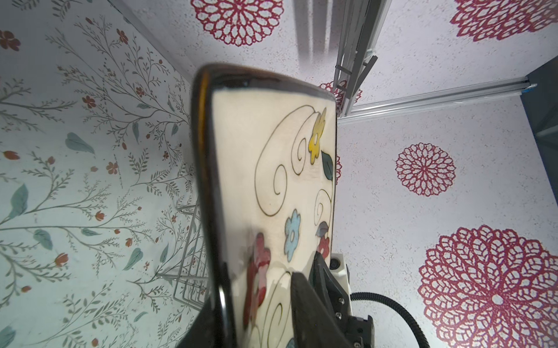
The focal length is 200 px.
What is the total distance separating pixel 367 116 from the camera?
28.61 inches

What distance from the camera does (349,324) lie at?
0.754 ft

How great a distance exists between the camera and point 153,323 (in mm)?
306

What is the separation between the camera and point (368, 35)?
27.3cm

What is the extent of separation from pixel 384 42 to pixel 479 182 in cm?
53.7

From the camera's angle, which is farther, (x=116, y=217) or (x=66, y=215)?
(x=116, y=217)

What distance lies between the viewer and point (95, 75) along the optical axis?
0.259 m

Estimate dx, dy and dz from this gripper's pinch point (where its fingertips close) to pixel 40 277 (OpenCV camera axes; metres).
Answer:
(-0.213, 0.044, 0.093)

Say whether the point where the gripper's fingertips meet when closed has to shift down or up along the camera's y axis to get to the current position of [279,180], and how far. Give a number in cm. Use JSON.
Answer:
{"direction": "up", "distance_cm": 4.7}

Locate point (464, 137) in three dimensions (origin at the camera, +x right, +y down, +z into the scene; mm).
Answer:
(670, -110, 647)

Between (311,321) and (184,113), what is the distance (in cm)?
45.6

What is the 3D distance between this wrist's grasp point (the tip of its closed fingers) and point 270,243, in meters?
0.020

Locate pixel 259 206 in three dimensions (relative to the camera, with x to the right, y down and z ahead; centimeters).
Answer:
(-0.2, 1.5, 8.9)

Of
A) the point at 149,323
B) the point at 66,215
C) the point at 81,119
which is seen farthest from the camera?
the point at 149,323

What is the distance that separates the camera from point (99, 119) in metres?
0.257

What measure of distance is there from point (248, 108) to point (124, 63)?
34.5 centimetres

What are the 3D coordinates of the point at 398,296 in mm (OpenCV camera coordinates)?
(432, 368, 616)

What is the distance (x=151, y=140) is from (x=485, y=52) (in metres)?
0.806

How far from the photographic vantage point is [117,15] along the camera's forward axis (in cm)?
30.1

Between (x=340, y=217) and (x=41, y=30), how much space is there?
773mm

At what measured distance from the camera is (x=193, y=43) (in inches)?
17.06

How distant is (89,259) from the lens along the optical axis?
0.229 m

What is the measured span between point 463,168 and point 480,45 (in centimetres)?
34.2

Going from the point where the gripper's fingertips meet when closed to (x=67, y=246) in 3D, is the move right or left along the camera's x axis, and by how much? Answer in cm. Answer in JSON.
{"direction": "left", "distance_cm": 21.0}

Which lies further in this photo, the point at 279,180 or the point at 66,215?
the point at 66,215

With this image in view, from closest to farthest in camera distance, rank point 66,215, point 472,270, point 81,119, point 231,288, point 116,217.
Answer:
point 231,288
point 66,215
point 81,119
point 116,217
point 472,270

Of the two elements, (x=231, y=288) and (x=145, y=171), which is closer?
(x=231, y=288)
